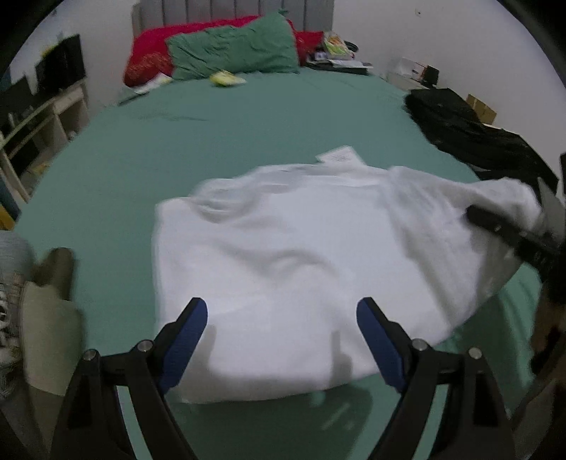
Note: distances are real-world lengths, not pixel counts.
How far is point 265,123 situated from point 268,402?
0.462 m

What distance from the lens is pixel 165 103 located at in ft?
1.786

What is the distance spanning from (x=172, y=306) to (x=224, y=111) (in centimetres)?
47.3

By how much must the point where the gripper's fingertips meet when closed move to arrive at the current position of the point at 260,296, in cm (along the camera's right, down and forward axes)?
(-1.8, 1.3, 5.6)

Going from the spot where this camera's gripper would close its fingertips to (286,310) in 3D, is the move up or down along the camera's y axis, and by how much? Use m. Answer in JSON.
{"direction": "down", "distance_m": 0.024}

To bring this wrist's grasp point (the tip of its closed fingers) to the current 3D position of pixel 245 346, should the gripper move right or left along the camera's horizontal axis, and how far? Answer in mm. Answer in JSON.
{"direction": "left", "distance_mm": 29}

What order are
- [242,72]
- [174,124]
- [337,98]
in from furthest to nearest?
[242,72], [337,98], [174,124]

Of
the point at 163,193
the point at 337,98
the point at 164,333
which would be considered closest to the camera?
the point at 164,333

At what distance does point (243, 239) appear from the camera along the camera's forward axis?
0.221 metres

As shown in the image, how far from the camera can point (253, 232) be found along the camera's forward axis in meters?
0.226

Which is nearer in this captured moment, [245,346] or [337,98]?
[245,346]

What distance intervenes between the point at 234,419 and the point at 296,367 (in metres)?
0.070

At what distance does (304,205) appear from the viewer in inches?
10.03

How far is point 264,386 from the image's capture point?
0.142 m

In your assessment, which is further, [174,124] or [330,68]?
[330,68]

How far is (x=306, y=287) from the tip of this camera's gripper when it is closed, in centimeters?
6.8

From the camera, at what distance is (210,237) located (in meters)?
0.220

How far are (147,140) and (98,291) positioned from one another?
35.8 cm

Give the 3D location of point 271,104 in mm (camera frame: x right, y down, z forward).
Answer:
(-27, -356, 482)

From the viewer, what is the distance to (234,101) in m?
0.498

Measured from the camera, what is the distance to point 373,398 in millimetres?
139

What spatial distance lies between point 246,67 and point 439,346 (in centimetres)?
112.7

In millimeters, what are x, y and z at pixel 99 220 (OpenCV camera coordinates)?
(-276, -32, 244)

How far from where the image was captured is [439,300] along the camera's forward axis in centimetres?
18.5

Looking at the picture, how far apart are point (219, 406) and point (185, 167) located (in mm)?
327

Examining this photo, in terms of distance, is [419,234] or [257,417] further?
[419,234]

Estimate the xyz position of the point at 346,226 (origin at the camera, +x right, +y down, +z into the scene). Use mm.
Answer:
(74, -17, 238)
